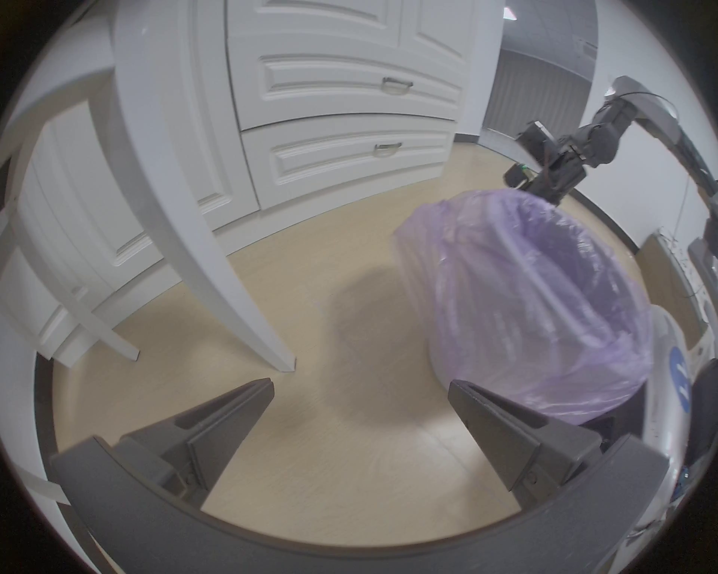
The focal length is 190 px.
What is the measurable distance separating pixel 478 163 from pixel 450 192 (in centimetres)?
80.4

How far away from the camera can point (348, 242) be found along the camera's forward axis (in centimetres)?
47.3

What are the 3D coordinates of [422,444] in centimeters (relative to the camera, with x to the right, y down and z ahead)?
(9.1, 22.5, 22.5)

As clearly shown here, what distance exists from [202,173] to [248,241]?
0.657 feet

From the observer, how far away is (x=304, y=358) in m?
0.299

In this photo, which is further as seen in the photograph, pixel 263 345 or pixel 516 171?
pixel 516 171

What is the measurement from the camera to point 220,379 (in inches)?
10.30

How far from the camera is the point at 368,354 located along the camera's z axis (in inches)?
12.17

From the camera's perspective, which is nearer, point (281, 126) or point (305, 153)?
point (281, 126)

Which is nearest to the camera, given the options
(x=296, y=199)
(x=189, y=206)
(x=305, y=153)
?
(x=189, y=206)

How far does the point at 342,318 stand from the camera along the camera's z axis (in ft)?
1.141

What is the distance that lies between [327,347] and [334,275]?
0.156 meters

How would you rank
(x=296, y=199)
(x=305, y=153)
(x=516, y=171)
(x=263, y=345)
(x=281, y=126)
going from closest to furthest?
(x=263, y=345), (x=516, y=171), (x=281, y=126), (x=305, y=153), (x=296, y=199)

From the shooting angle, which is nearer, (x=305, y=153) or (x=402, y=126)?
(x=305, y=153)

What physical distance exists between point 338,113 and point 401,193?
372mm

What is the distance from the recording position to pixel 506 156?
5.204 feet

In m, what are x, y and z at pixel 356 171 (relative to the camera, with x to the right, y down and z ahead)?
(-0.007, -0.333, 0.501)

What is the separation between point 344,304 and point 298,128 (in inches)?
15.10

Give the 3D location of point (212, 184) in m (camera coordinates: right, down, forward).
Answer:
(-0.288, -0.205, 0.295)

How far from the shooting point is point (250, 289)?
1.233ft

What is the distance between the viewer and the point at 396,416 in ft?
0.822

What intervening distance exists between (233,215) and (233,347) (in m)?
0.283

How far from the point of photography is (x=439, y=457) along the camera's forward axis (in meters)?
0.210
